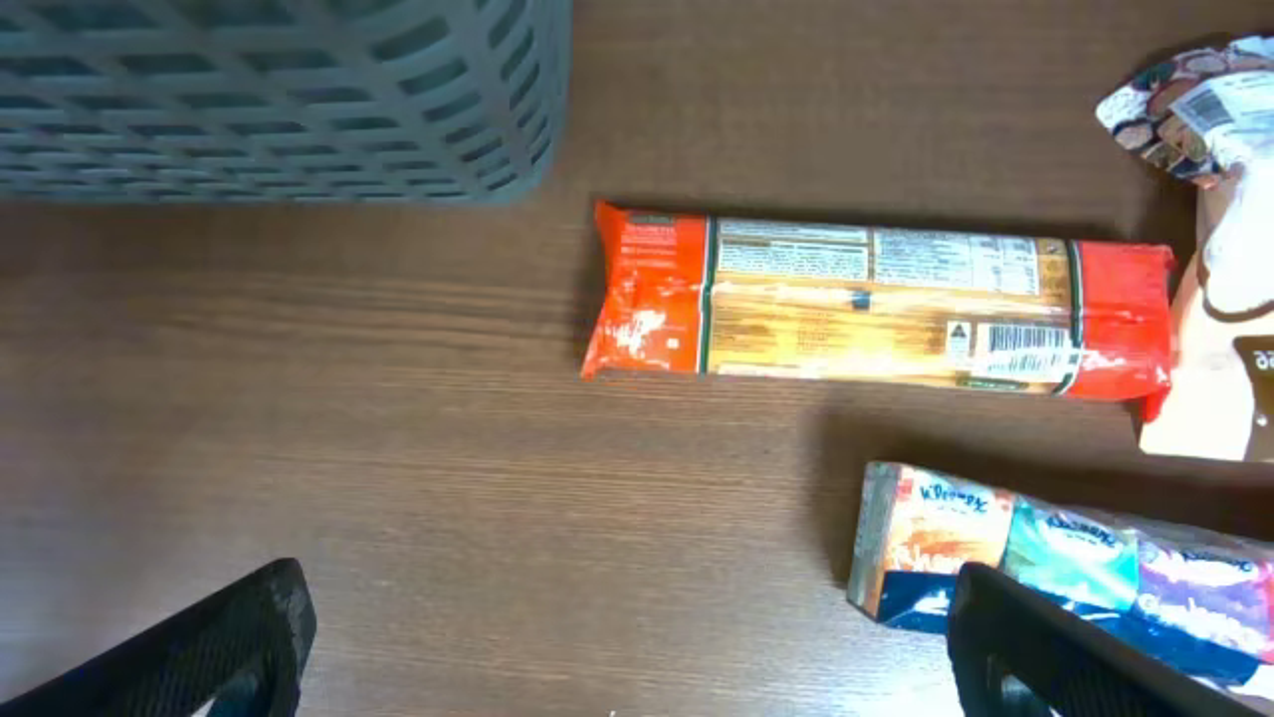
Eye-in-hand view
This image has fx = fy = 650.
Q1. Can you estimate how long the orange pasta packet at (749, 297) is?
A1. 27.6 centimeters

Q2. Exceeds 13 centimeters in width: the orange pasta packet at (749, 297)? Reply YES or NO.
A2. NO

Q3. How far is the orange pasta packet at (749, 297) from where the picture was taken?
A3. 32.6 centimeters

